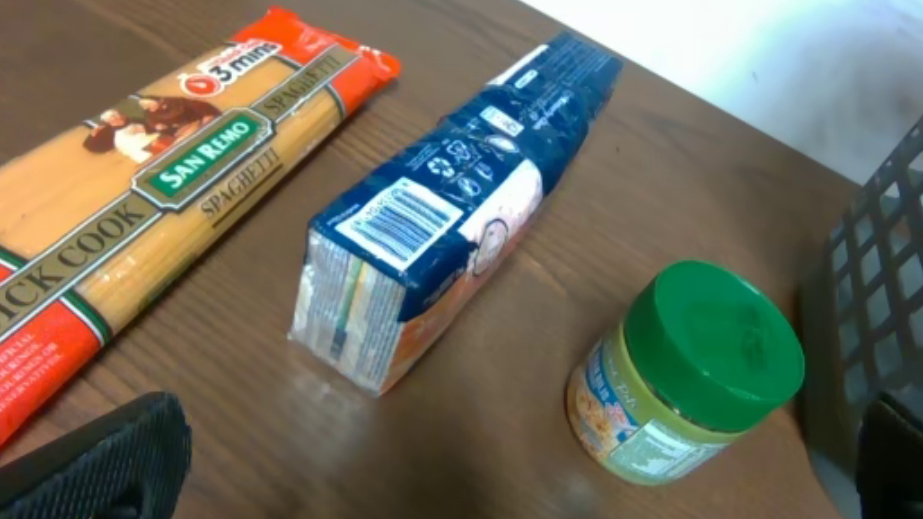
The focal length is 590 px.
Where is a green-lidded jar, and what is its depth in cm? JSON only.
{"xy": [692, 374], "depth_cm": 21.1}
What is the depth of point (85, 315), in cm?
20.9
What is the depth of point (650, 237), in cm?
39.5
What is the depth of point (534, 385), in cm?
28.1
